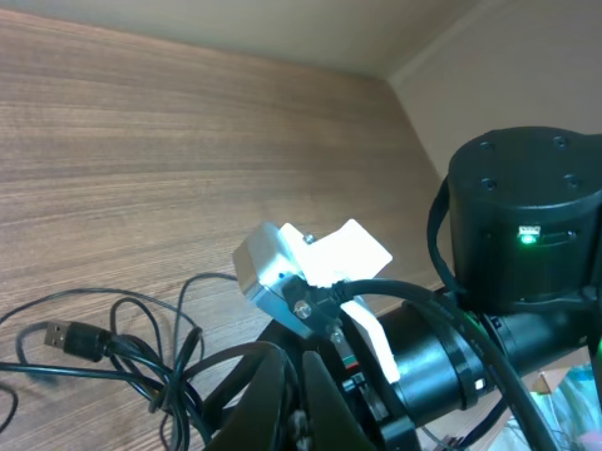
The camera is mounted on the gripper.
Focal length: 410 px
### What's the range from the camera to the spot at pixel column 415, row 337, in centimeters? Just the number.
19.6

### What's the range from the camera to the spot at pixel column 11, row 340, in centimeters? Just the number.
34.7

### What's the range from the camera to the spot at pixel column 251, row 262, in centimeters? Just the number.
17.0

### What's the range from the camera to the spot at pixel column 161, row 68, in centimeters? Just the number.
58.7

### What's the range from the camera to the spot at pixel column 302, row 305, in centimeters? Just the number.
16.1

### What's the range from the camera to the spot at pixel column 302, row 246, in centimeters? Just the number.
17.3

